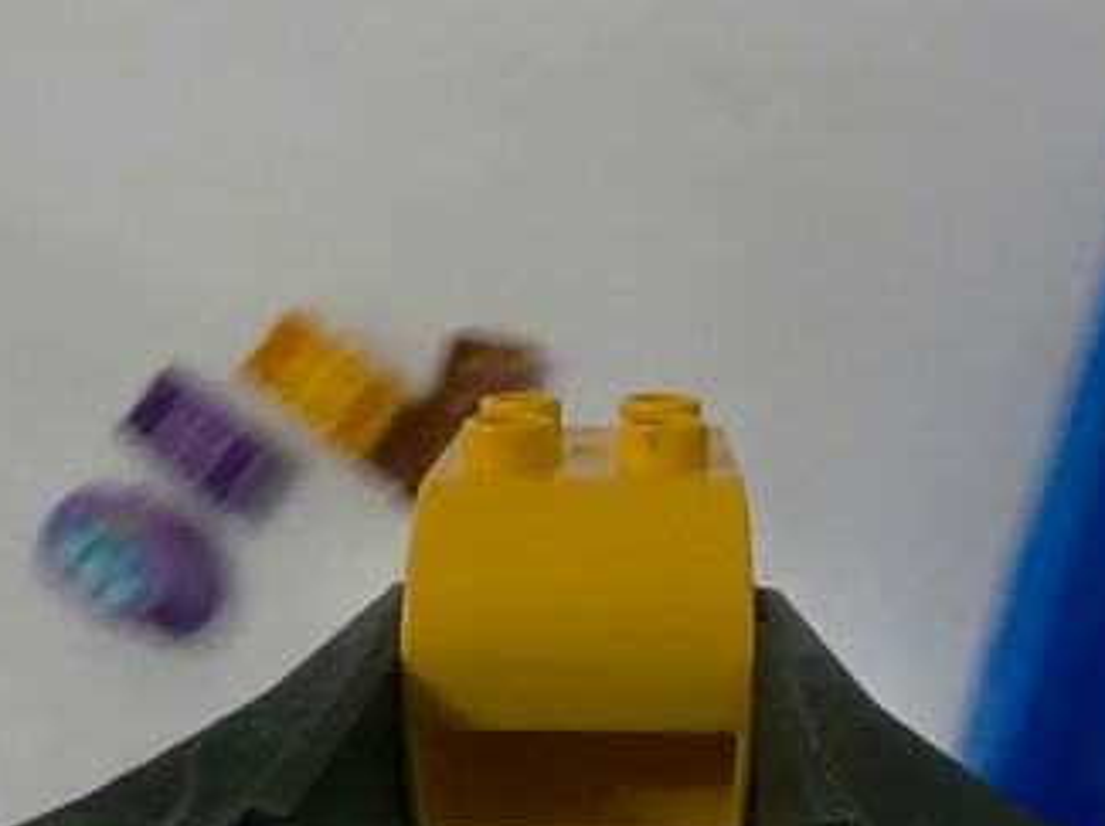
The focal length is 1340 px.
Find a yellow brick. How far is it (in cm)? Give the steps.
Location: (579, 555)
Endpoints: (402, 618), (753, 618)
Span in the image = 753 − 402 = 351 px
Real span ≈ 3.1 cm
Distance = focal length × real span ÷ span in the image = 1340 × 3.1 ÷ 351 = 11.8 cm
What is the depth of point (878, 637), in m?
0.40
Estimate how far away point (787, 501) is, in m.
0.42
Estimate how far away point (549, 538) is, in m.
0.12
